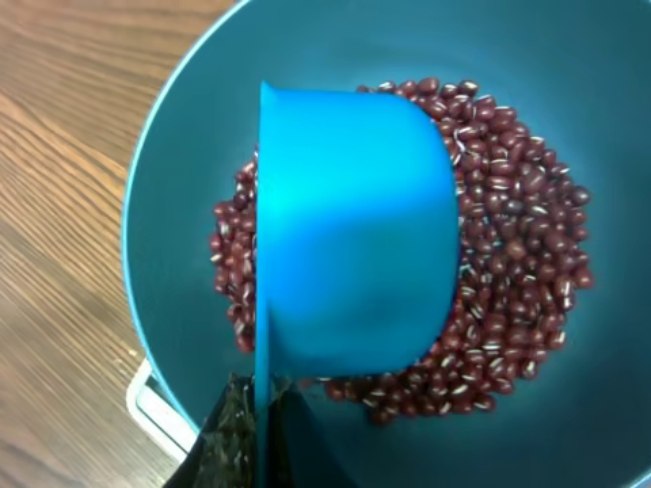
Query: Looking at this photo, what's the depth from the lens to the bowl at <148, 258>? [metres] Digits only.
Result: 0.149
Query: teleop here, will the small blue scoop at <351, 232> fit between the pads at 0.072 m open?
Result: Yes
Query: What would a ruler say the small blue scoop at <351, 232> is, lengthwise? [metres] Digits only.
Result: 0.073
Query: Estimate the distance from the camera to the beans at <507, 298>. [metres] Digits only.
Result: 0.155
